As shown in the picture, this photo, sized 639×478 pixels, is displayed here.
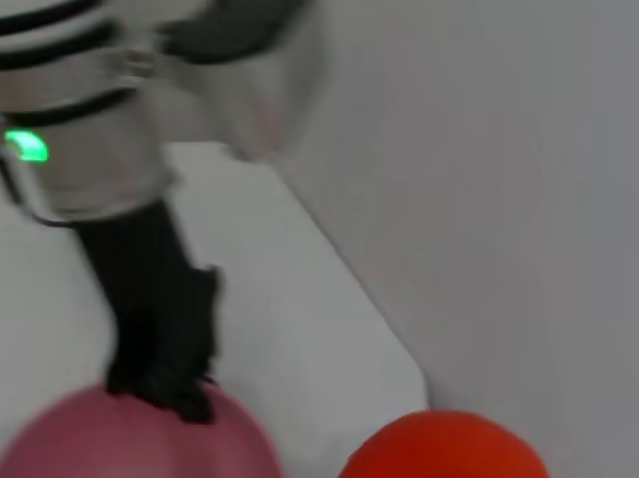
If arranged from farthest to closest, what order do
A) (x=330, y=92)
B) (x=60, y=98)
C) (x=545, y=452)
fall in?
1. (x=330, y=92)
2. (x=545, y=452)
3. (x=60, y=98)

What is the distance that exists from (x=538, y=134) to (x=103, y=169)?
0.29 metres

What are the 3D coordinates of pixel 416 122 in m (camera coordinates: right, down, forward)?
(0.082, -0.099, 0.561)

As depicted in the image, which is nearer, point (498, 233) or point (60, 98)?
point (60, 98)

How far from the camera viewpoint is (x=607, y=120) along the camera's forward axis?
0.40m

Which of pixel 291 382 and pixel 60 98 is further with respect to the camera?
pixel 291 382

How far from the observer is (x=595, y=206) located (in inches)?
16.55

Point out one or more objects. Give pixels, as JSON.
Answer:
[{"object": "pink bowl", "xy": [137, 445]}, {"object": "orange", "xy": [442, 455]}]

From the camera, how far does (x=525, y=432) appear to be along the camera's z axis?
50.3cm

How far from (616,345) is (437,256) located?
0.17 meters

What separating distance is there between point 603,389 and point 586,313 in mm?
50

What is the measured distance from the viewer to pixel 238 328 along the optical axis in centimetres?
59.9

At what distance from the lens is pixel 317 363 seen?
585 millimetres

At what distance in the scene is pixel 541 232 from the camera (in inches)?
18.16

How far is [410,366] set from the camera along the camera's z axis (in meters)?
0.61

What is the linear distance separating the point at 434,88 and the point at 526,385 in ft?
0.79

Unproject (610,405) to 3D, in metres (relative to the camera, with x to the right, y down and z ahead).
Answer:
(0.188, 0.108, 0.433)

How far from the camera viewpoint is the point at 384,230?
2.054 ft
